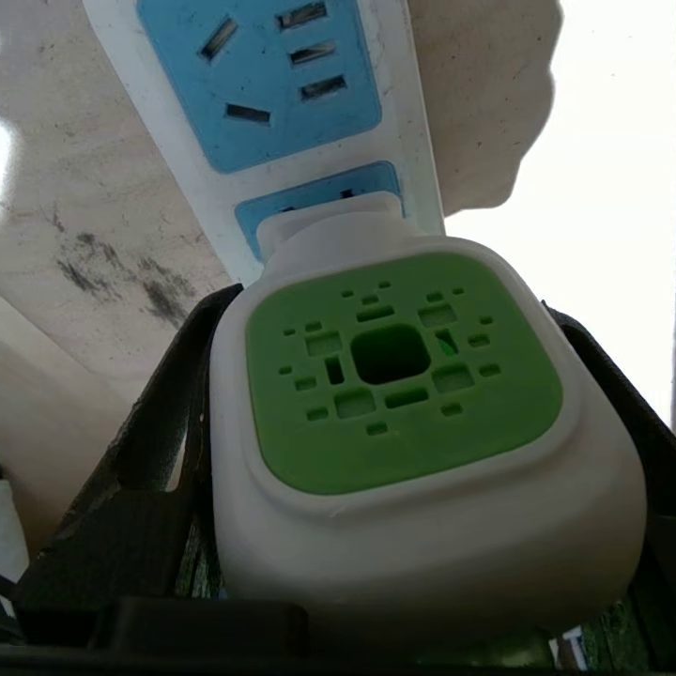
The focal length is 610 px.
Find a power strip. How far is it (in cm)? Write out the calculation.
Pixel: (270, 83)
Edges: (156, 143), (422, 97)
Span in the image = √((422 - 156)² + (143 - 97)²) = 270 px
Real span ≈ 5.0 cm
Depth = focal length · real span / span in the image = 610 · 5.0 / 270 = 11.3 cm
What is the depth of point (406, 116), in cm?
11.4
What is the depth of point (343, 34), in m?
0.100
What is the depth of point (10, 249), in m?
0.167
